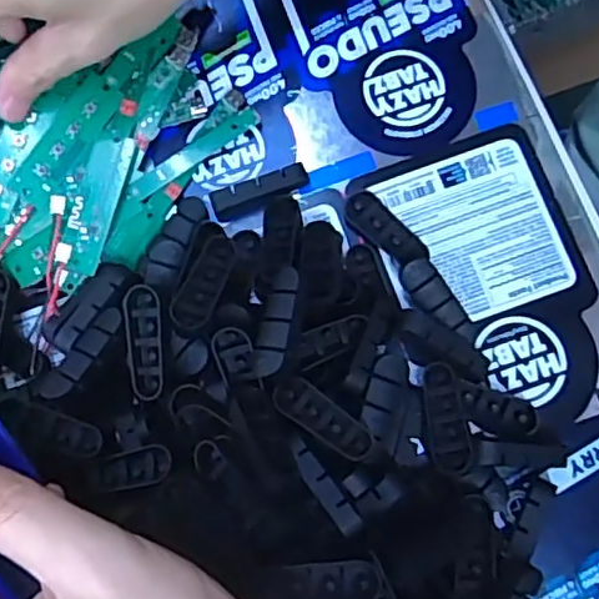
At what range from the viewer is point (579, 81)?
904 millimetres

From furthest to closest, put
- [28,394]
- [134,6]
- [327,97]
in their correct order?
1. [327,97]
2. [28,394]
3. [134,6]

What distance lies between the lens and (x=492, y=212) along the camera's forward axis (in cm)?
36.2

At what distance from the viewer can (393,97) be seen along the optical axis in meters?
0.37

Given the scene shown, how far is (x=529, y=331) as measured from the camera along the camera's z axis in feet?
1.16

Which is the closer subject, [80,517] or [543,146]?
[80,517]

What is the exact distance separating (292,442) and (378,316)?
6.9 centimetres

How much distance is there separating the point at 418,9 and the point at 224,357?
206 mm

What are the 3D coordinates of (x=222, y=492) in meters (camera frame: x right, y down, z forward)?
(-0.031, 0.077, 0.290)

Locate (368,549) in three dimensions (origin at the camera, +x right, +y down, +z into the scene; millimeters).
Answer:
(27, 98, 291)

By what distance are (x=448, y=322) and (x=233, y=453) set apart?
11.7cm

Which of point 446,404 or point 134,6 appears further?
point 446,404

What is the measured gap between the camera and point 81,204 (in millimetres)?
341

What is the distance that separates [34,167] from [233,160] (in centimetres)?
9.6

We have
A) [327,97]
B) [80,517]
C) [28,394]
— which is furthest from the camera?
[327,97]

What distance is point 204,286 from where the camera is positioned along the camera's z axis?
323 millimetres

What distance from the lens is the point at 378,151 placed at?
1.195 ft

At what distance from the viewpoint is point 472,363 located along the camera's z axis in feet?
1.10

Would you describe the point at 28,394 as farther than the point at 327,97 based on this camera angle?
No

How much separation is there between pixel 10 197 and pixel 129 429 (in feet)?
0.40

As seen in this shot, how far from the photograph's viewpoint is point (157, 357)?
31.4 cm

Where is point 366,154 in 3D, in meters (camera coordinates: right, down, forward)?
(0.033, -0.073, 0.364)

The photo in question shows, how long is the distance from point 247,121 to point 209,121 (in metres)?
0.02
